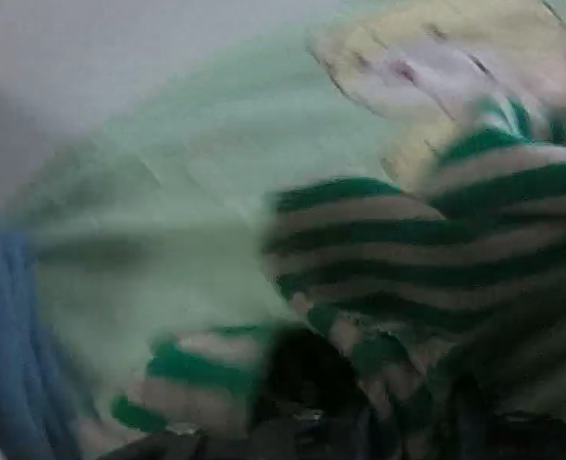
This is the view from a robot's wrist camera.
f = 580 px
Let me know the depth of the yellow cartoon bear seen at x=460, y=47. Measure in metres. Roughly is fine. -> 0.32 m.
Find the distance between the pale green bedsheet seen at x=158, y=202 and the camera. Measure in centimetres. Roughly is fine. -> Around 29 cm.
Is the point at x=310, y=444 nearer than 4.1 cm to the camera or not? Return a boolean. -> false
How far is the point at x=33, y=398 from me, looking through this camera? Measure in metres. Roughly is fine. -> It's 0.18 m away.
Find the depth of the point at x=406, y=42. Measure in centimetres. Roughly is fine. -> Around 33 cm.
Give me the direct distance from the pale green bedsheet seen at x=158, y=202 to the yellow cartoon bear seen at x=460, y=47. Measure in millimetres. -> My estimate is 195 mm.
